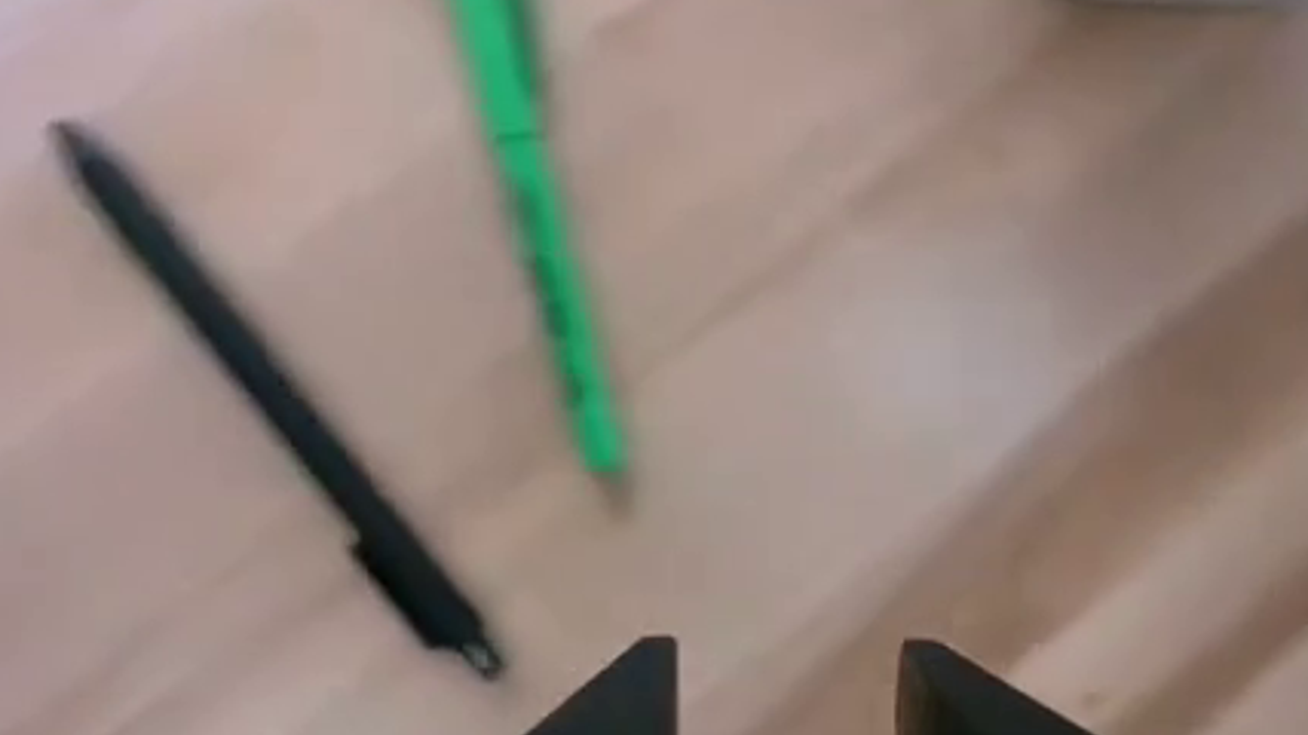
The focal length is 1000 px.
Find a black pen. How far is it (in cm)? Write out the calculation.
Location: (390, 552)
Edges: (54, 126), (486, 674)
Size in the image = sqrt((486 - 54)^2 + (674 - 126)^2) = 698 px
Physical size: about 14.6 cm
Depth = focal length * physical size / size in the image = 1000 * 14.6 / 698 = 20.9 cm
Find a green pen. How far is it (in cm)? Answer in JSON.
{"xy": [574, 344], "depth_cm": 21.6}
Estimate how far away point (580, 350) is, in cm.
21.6
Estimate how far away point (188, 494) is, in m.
0.214
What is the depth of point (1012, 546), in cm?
24.2
